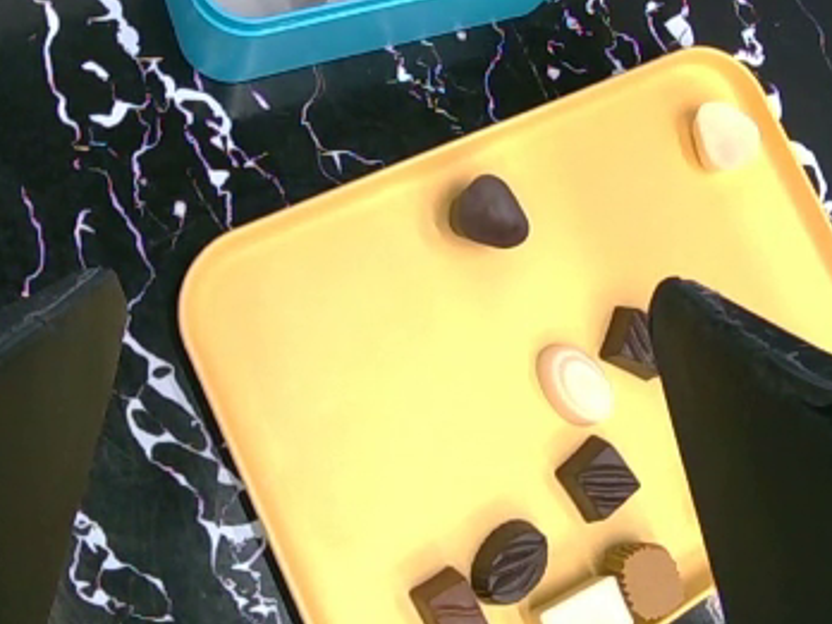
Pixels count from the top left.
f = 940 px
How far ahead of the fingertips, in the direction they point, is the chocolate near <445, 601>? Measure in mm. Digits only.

26

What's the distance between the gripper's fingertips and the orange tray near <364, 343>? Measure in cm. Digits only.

24.3

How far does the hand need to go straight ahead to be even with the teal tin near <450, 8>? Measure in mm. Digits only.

236

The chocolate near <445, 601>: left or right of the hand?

right

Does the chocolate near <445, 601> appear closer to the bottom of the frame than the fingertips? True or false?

True.

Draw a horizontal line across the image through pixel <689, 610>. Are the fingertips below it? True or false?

False.

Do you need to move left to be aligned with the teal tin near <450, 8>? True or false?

False.

